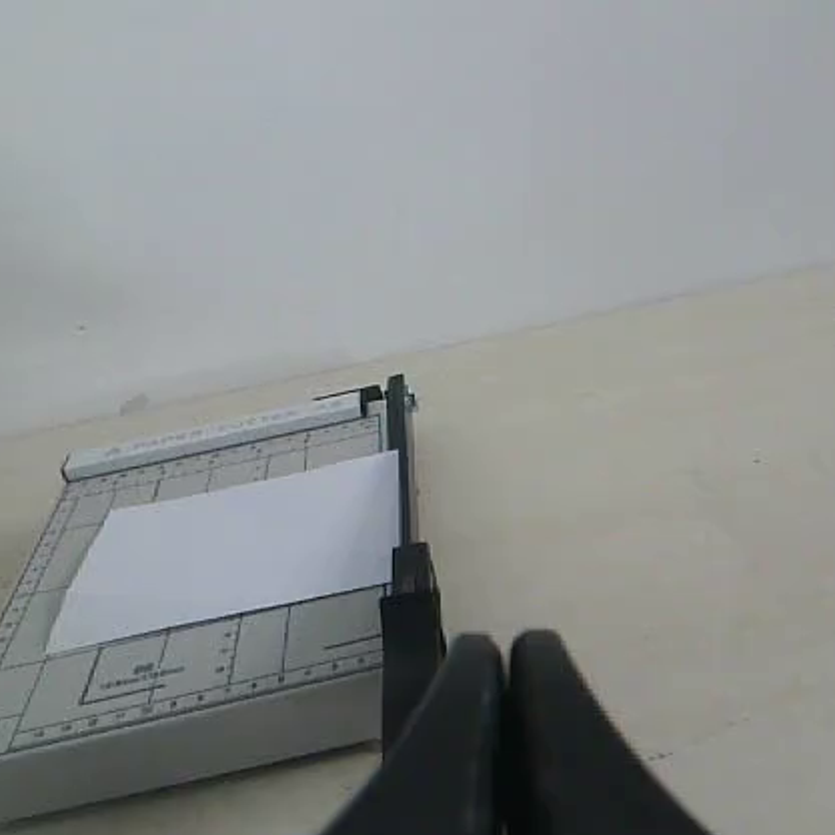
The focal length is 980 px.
Seen through the front of a slide of this image, which side holds the paper near x=233, y=547, right or left?
=> Left
Taking max over x of the image's centre point and the paper near x=233, y=547, which would be picked, the object or the centre?
=> The centre
